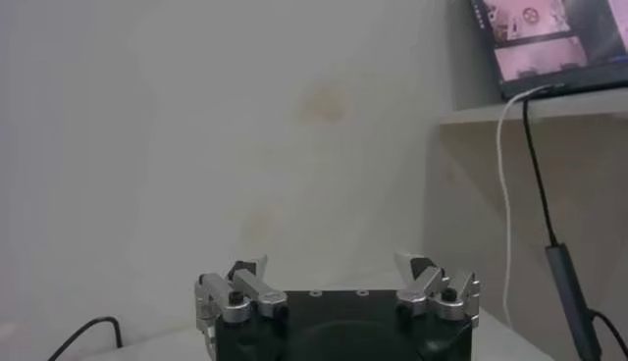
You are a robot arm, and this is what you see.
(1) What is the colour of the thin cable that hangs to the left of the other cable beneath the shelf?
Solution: The thin cable is white.
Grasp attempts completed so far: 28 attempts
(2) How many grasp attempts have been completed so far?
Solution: 28 attempts
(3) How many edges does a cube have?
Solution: Twelve edges
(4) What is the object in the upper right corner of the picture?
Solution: It is a screen displaying several images.
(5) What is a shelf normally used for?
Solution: Holding or storing items
(6) Which of these is closer to the viewer: the screen located at column 549, row 39 or point column 74, row 264?
Solution: point column 74, row 264
(7) What's the z-distance of point column 380, row 15 from the camera (inches)?
Solution: 21.9 in
